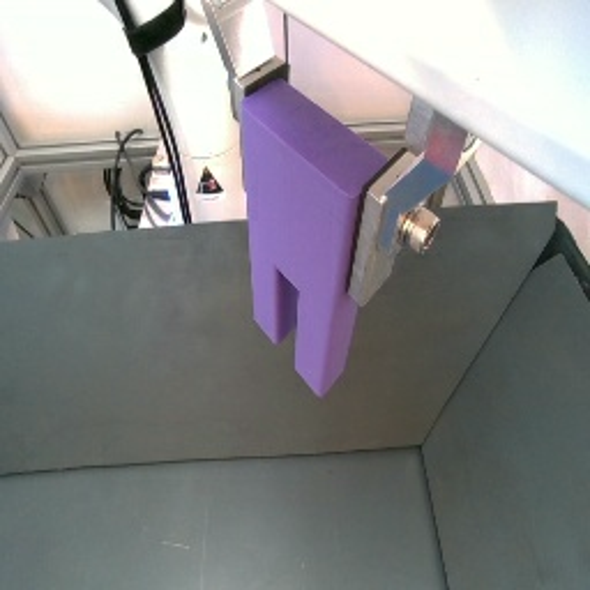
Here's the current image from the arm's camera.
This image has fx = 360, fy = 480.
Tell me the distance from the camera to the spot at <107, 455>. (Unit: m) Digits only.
0.424
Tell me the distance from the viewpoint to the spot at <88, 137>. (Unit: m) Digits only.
0.804
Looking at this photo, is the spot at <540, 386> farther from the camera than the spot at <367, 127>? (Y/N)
N
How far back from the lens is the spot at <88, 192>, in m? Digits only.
0.881
